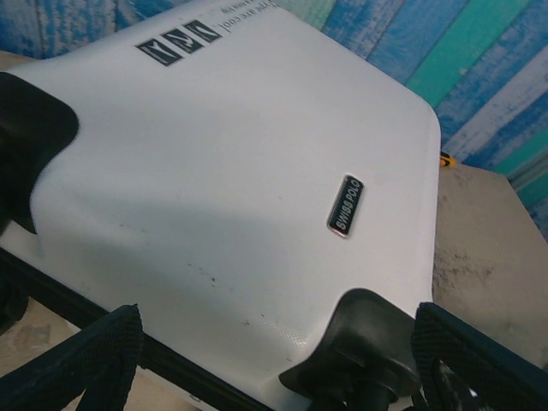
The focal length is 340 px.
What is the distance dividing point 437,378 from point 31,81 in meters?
0.23

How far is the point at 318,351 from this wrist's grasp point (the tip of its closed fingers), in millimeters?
81

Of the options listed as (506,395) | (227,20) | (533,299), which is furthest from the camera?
(533,299)

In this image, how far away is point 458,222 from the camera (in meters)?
0.64

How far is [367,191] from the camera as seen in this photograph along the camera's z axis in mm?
238

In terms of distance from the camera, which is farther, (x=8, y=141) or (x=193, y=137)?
(x=193, y=137)

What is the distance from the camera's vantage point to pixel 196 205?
0.18 m

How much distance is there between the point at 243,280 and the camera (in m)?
0.16

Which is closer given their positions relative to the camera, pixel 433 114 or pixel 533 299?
pixel 433 114

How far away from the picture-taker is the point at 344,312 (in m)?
0.17

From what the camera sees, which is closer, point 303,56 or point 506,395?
point 506,395

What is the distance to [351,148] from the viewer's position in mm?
261

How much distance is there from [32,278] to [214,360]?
118mm

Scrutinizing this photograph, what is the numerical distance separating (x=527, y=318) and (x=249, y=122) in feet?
1.96

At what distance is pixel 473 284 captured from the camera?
1.805 feet

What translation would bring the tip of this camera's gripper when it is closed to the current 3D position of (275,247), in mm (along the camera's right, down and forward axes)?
(-1, -11, 86)

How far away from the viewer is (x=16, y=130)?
0.16m

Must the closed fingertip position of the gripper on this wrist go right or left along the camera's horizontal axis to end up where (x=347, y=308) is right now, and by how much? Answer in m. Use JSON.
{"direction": "right", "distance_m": 0.037}

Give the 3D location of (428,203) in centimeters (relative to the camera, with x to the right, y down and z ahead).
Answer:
(12.0, -0.2, 26.1)

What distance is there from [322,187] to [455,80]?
0.53 metres

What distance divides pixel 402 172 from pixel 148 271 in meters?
0.20

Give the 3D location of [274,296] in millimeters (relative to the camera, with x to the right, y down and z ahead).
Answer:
(-1, 45, 166)

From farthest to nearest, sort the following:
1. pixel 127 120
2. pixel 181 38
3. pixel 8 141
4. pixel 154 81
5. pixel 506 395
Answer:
pixel 181 38 > pixel 154 81 > pixel 127 120 > pixel 8 141 > pixel 506 395

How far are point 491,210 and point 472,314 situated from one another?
29.6 centimetres

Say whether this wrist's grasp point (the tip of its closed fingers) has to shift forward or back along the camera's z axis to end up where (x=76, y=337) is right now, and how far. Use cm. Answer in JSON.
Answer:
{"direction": "back", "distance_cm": 2.3}

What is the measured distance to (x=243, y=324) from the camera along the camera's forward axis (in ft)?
0.53

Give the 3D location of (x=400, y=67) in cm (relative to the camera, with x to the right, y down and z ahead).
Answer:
(21.5, -23.9, 57.2)
